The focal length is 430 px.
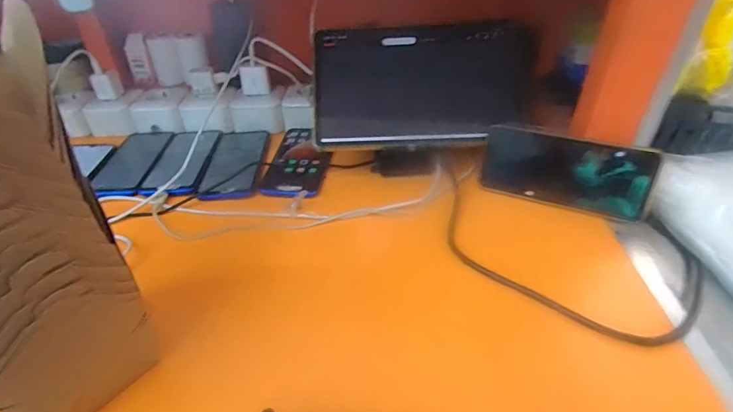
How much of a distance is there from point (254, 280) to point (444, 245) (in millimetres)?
203

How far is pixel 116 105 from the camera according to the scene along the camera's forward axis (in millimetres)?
680

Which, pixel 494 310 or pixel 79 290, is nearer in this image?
pixel 79 290

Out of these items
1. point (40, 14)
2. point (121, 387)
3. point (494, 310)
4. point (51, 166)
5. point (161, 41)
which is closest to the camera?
point (51, 166)

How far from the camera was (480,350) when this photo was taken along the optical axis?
1.372 feet

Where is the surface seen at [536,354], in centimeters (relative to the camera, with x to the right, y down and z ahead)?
(15.0, 13.3, 40.5)

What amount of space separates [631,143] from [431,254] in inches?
9.50

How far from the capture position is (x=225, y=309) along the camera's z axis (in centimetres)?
41.1

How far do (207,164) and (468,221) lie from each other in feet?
1.162

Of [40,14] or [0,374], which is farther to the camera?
[40,14]

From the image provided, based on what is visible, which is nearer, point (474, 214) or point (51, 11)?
point (474, 214)

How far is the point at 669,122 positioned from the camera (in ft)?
1.985

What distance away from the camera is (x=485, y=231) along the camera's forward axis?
18.51 inches

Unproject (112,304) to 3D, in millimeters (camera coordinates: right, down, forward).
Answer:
(-165, 64, 262)

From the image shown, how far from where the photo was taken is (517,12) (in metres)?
0.760

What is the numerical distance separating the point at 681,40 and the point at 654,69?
3.0 cm

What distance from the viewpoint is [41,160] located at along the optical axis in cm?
19.1

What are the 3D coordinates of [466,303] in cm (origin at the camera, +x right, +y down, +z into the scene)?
(9.7, 9.6, 43.3)

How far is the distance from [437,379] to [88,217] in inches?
13.03

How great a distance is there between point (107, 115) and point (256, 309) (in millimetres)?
491

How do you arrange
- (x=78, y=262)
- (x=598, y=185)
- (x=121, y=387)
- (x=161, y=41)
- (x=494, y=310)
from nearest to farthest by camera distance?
1. (x=78, y=262)
2. (x=121, y=387)
3. (x=494, y=310)
4. (x=598, y=185)
5. (x=161, y=41)

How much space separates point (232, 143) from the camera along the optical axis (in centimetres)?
68.1

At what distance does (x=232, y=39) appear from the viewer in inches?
26.29
